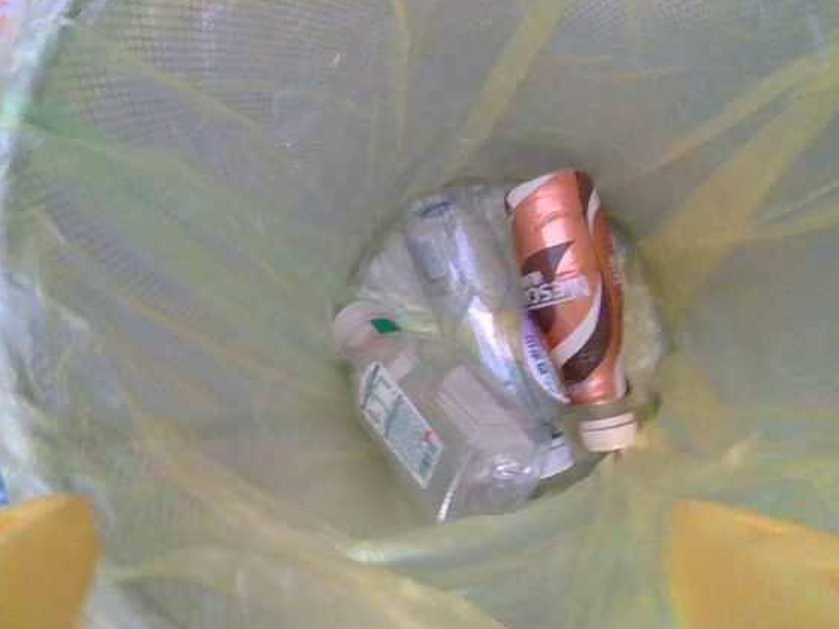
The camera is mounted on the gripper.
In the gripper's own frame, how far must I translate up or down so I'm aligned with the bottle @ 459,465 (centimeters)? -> The gripper should go 12.5 cm down.
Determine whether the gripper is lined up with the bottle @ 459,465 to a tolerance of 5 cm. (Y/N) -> N
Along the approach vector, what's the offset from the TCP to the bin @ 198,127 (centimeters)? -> 15.5 cm from the fingertips.
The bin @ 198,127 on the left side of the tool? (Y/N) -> Y
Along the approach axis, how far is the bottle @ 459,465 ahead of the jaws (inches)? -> 6.1 in.
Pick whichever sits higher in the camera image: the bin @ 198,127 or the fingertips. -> The bin @ 198,127 is higher in the camera image.
